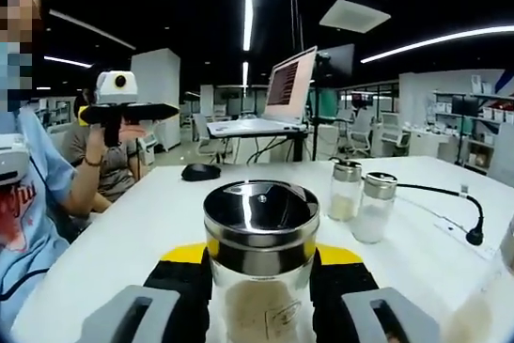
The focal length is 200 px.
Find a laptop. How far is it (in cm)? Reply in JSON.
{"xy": [284, 86], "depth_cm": 68.1}
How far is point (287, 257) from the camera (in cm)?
7.3
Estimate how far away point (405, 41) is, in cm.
286.3
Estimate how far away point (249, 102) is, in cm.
536.7
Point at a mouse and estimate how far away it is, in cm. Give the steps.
Position in the image: (198, 172)
Edges: (181, 172), (220, 172)
Span in pixels = 220 - 181 = 39 px
True span ≈ 9.9 cm
Distance = focal length × true span / span in pixels = 200 × 9.9 / 39 = 50.8 cm
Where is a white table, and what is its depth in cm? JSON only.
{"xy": [143, 241], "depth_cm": 21.6}
